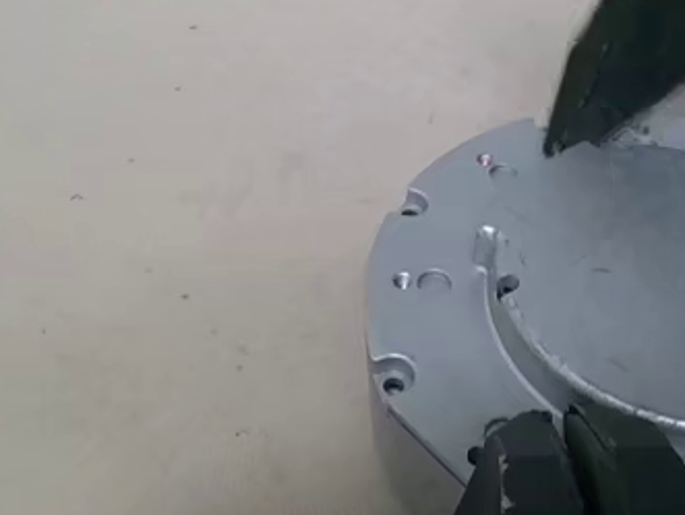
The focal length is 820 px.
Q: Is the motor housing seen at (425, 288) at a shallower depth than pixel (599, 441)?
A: no
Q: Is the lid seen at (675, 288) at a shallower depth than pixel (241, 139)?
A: yes
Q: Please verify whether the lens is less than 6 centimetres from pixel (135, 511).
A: no
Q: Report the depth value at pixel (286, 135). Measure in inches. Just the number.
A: 7.4
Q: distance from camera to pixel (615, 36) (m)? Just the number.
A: 0.125
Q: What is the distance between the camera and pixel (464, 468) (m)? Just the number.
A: 0.100
